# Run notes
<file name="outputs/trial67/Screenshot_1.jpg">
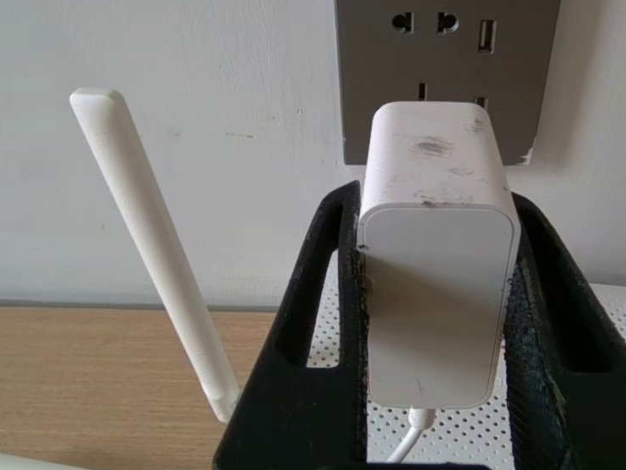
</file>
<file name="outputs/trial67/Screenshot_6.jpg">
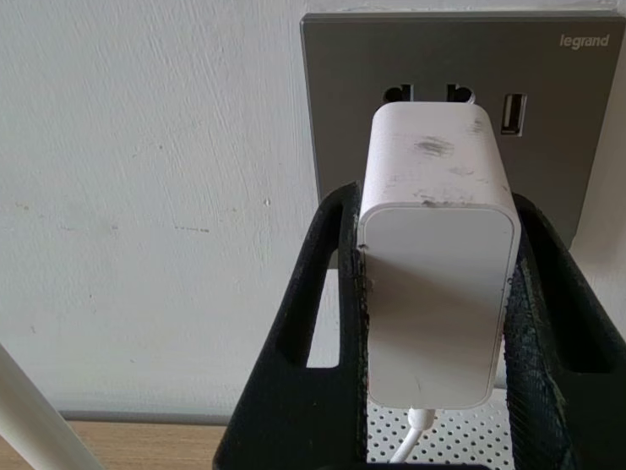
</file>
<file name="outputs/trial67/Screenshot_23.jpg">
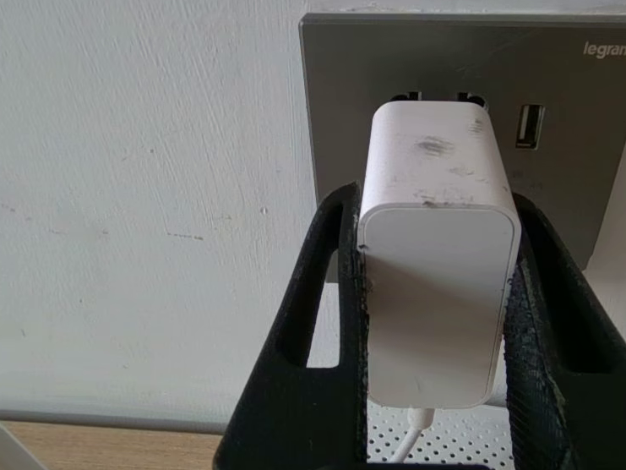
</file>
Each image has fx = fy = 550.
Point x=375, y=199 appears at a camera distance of 10.1 cm.
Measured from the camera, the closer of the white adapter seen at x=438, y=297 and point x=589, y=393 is point x=589, y=393.
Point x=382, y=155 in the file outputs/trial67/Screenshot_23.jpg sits 11.1 cm from the camera.
